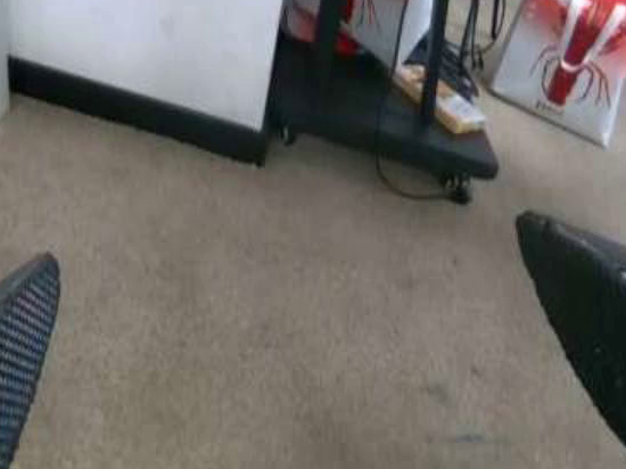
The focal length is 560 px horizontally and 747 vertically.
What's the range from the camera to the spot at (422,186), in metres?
It's 1.042 m away.
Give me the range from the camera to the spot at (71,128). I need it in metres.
0.848 m from the camera.
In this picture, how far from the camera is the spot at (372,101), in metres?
The depth is 1.031 m.
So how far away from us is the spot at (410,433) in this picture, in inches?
Roughly 25.5 in.
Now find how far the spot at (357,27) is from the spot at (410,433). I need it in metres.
They're about 0.646 m apart.
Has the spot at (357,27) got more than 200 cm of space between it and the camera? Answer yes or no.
no
